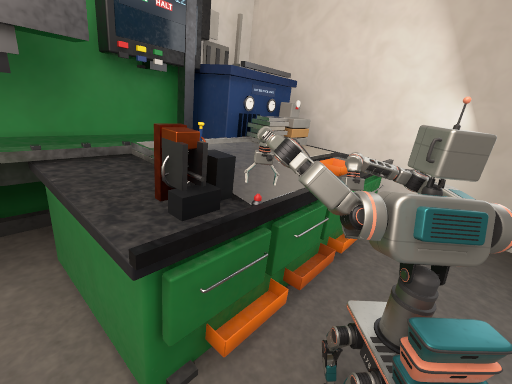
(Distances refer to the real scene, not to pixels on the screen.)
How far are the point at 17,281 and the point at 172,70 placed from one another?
2616 millimetres

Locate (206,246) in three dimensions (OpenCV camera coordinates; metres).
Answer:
(-0.220, 0.242, 1.144)

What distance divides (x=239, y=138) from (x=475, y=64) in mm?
3046

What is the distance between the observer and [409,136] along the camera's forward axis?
376.9 cm

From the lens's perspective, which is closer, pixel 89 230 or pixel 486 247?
pixel 486 247

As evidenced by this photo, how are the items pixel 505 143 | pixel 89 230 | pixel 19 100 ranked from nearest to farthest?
pixel 89 230 → pixel 19 100 → pixel 505 143

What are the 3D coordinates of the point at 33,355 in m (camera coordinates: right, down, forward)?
(-1.221, 0.897, 1.413)

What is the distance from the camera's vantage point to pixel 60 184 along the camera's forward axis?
1.468m

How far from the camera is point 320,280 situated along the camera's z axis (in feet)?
7.584

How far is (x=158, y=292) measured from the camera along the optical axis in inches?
43.63

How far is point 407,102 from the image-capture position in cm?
370.6

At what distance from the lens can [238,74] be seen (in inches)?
120.54

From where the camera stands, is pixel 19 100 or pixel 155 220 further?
pixel 19 100

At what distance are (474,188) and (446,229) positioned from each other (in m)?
3.364

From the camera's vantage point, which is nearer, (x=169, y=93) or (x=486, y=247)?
(x=486, y=247)

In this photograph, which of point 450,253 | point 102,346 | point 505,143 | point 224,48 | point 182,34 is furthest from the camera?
point 224,48

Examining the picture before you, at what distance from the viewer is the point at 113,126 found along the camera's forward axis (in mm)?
2874

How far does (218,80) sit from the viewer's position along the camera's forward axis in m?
3.183

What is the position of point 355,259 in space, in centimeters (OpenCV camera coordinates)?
(104.5, 70.9, 270.5)

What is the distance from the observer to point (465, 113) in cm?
331.7

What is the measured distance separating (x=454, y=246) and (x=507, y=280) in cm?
266.0

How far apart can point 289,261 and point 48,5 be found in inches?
96.09

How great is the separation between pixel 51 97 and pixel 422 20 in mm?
4468
